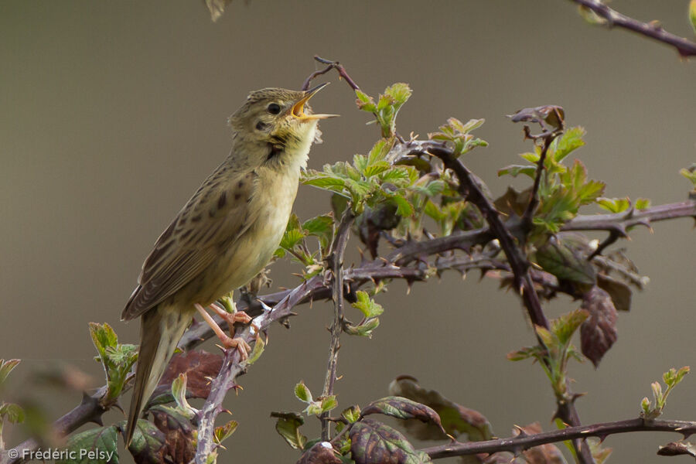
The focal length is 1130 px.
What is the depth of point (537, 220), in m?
0.34
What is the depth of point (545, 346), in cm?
31.6
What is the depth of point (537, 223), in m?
0.34
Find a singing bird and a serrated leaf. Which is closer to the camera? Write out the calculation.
Singing bird: pixel (223, 232), depth ≈ 41.0 cm
Serrated leaf: pixel (444, 411), depth ≈ 33.1 cm
Comparison: 33.1 < 41.0
Answer: serrated leaf
